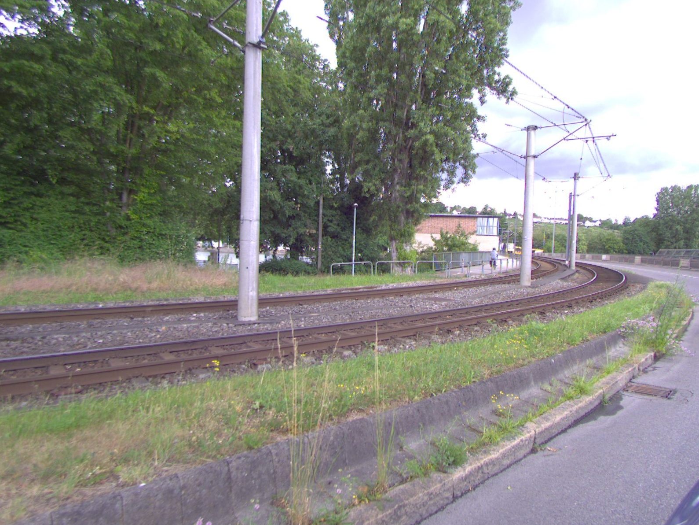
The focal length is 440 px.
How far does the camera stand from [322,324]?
8341 millimetres

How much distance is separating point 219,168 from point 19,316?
955cm

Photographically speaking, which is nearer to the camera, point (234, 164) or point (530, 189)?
point (530, 189)

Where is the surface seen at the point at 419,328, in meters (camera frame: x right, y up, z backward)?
(1.28, -1.15, -7.88)

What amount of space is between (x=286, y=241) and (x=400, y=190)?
775 cm

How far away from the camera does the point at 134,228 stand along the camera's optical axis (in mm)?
16214

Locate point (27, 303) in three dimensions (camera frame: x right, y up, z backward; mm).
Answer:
(-7339, -896, -10301)

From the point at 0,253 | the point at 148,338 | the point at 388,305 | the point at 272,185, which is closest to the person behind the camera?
the point at 148,338

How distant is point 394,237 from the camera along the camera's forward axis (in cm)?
2475

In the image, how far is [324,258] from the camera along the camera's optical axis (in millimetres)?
26595

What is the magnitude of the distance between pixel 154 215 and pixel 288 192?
350 inches

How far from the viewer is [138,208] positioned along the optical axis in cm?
1614

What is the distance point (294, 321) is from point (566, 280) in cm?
1796

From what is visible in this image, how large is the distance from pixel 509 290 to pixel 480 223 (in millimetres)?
42301

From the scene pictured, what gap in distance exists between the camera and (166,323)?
26.3ft

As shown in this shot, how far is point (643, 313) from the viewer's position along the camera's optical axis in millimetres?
8816

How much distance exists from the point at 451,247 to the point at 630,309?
28108mm

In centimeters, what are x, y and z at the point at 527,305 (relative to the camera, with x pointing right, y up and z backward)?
(531, -124, -1285)

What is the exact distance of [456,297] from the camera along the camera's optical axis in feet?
46.5

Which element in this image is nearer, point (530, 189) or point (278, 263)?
point (530, 189)

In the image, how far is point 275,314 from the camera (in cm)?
984

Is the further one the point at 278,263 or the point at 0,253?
the point at 278,263

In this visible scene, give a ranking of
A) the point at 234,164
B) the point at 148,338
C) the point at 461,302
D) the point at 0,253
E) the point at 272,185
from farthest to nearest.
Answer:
the point at 234,164 → the point at 272,185 → the point at 0,253 → the point at 461,302 → the point at 148,338
